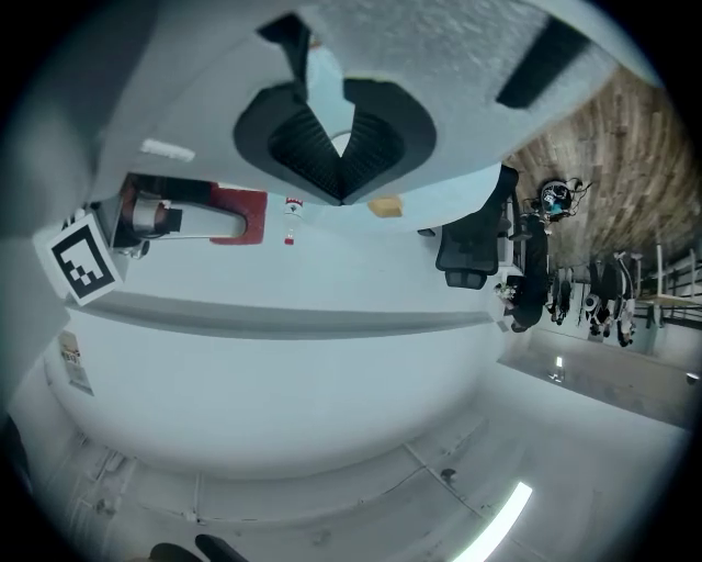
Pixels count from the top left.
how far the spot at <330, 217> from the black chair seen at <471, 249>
I'd say 1.12m.
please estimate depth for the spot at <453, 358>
Maybe 1.65m.
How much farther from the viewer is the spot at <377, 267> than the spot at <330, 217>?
My estimate is 0.42m.
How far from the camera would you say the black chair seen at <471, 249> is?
Looks like 1.15m.
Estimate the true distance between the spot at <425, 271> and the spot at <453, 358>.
About 1.11m.
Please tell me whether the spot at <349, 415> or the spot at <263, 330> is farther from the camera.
The spot at <349, 415>, I'd say.
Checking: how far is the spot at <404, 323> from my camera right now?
Its depth is about 1.48m.
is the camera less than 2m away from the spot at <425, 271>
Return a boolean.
true
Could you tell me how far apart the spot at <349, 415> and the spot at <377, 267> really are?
roughly 1.26m
